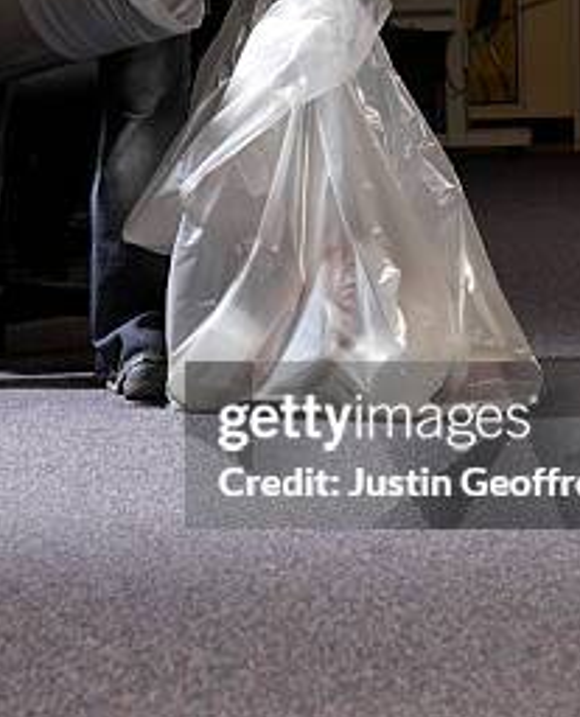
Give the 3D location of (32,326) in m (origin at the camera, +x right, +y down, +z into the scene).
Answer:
(-0.41, -0.05, 3.33)

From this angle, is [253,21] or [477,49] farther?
[477,49]

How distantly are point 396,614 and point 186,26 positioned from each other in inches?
37.7

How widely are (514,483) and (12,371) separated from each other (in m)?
1.00

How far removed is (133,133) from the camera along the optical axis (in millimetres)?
2472

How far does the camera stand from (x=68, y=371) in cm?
281

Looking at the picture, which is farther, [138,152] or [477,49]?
[477,49]

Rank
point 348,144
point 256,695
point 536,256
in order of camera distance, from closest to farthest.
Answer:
point 256,695, point 348,144, point 536,256

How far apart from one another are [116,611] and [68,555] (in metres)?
0.18

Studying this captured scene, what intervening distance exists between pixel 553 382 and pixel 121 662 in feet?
3.84

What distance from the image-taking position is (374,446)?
214 cm

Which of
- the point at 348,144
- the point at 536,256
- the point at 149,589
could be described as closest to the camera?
the point at 149,589

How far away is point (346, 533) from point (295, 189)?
452 mm

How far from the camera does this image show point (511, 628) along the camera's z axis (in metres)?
1.57

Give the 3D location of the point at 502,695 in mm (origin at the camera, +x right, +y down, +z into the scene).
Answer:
(139, 220, 1417)

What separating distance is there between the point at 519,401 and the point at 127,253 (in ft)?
1.72

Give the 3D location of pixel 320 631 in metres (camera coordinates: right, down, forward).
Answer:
(0.02, 0.20, 1.57)

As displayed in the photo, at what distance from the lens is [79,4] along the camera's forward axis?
7.22 ft

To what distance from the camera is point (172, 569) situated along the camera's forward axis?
1.75m

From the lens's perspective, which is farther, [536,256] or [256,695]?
[536,256]

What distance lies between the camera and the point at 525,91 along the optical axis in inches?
327

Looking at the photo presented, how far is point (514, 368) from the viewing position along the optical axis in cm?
226

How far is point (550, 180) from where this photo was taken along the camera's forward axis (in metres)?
6.25
